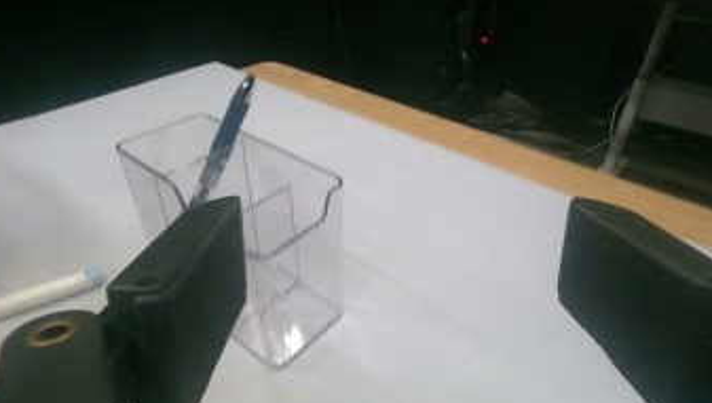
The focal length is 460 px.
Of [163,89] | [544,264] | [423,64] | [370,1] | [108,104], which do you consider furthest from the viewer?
[423,64]

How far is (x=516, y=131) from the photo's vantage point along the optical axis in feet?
6.742

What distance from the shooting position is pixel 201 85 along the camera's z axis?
61.4 centimetres

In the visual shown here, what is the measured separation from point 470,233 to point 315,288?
0.162m

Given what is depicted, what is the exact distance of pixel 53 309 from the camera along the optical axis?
0.964 ft

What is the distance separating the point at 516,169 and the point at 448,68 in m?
1.503

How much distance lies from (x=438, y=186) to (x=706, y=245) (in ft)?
0.749

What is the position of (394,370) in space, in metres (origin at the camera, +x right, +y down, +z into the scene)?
(0.022, 0.097, 0.263)

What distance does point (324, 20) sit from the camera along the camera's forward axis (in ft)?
5.032

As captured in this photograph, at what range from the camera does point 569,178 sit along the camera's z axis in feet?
1.541

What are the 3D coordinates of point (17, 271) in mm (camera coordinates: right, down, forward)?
(-239, 49, 321)

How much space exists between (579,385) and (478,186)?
0.665ft

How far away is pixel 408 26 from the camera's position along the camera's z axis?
1.618 meters

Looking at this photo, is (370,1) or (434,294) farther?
(370,1)

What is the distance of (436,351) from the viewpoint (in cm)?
27.5

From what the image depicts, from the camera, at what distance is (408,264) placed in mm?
336

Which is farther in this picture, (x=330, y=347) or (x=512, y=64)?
(x=512, y=64)

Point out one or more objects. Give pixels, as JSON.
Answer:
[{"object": "clear organizer", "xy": [290, 279]}]
